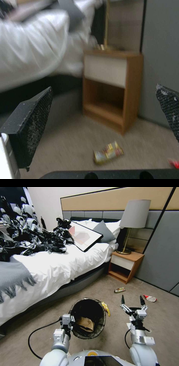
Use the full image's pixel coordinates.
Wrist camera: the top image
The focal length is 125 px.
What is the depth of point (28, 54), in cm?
62.0
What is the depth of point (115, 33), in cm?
107.5
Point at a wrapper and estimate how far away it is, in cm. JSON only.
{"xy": [109, 152], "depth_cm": 65.7}
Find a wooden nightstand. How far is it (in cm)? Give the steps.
Pixel: (111, 89)
Edge pixels: (82, 87), (140, 93)
Size in the image = √((140 - 82)² + (93 - 87)²) = 58 px
Actual size ≈ 45.1 cm
Depth = focal length × actual size / size in the image = 125 × 45.1 / 58 = 97.2 cm
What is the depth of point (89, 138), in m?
0.739
